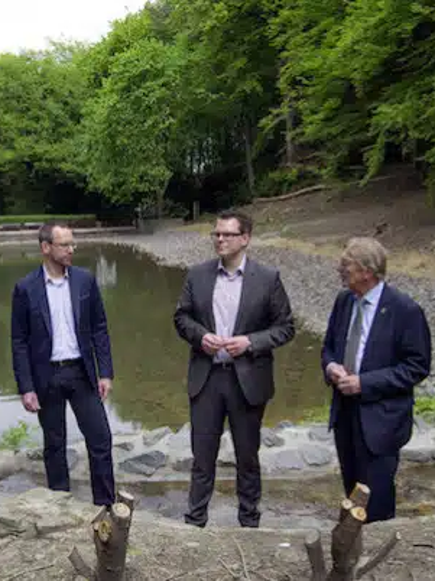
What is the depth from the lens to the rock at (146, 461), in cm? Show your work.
Edge pixels: (124, 472), (167, 455)
True size parallel to the image plane: about 36.3 cm
Apparent size = sqrt((167 - 124)^2 + (472 - 455)^2) = 46 px
Focal length: about 710 px
Depth = focal length * true size / apparent size = 710 * 36.3 / 46 = 560.3 cm
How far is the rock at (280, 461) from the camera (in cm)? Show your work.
Edge pixels: (261, 464), (302, 458)
True size parallel to the image plane: about 33.3 cm
Apparent size = sqrt((302 - 261)^2 + (464 - 458)^2) = 41 px
Depth = focal length * true size / apparent size = 710 * 33.3 / 41 = 576.7 cm
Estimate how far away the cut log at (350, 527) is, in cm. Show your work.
Edge pixels: (355, 484), (341, 580)
True size parallel to the image plane: about 35.2 cm
Apparent size = sqrt((355 - 341)^2 + (580 - 484)^2) = 97 px
Depth = focal length * true size / apparent size = 710 * 35.2 / 97 = 257.6 cm
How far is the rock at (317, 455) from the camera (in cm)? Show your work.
Edge pixels: (302, 454), (333, 454)
True size parallel to the image plane: about 24.8 cm
Apparent size = 333 - 302 = 31 px
Depth = focal length * true size / apparent size = 710 * 24.8 / 31 = 568.0 cm
